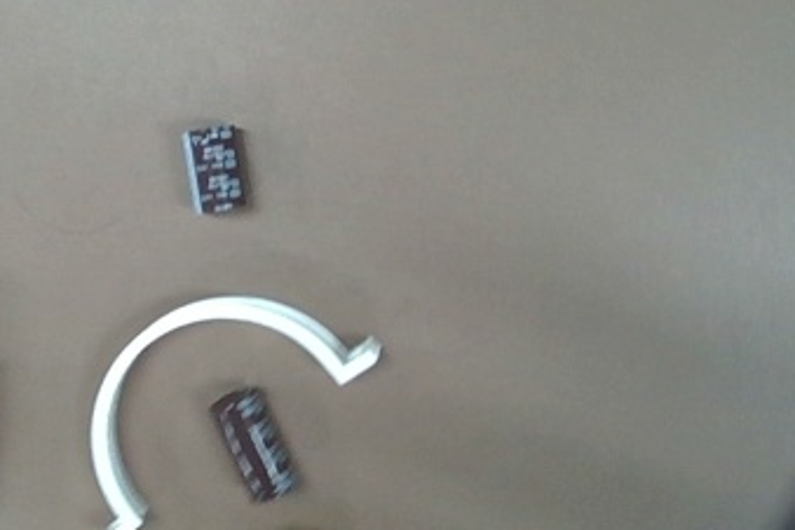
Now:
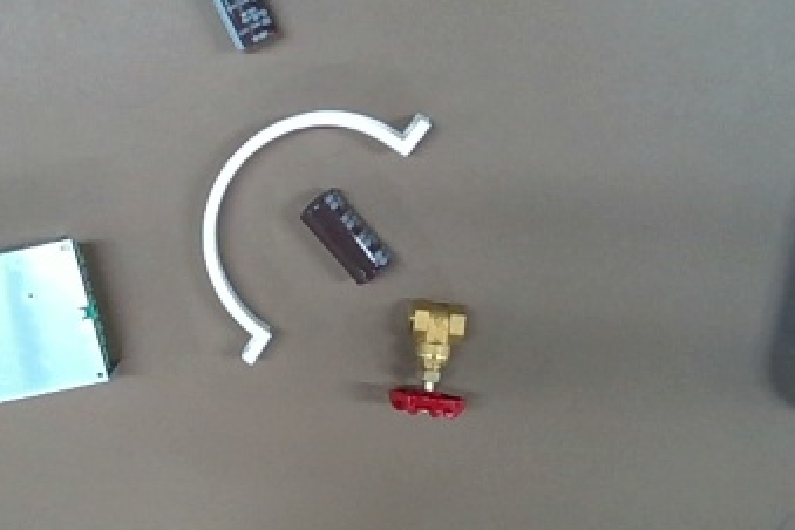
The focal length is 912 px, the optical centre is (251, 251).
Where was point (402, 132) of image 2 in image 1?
[346, 354]
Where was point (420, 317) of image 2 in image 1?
out of view
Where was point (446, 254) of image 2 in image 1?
[358, 494]
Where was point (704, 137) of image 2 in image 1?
[674, 459]
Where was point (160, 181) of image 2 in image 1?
[74, 319]
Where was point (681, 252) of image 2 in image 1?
out of view
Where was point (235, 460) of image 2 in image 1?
out of view
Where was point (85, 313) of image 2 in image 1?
out of view
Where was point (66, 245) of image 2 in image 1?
out of view
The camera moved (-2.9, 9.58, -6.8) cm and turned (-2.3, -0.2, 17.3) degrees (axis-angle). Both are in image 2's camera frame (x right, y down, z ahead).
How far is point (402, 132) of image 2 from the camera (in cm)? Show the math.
Same point in image 1: (346, 354)
Lens distortion: small
Corrected for the turn = (346, 354) rotated by (2.3, 0.2, -17.3) degrees = (370, 284)
Shift in y = 284 - 132 = 152 px
Pixels from centre = 284 - 251 = 33 px
Depth = (focal length * move down - pixels from centre * move ahead) / shift = (912 * 9.58 - 33 * (-6.8)) / 152 = (8736.96 - (-224.4)) / 152 = 8961.36 / 152 = 59.0 cm
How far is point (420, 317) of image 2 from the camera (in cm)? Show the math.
Same point in image 1: out of view, so can't triangulate
Depth by eye ~ 60.0 cm
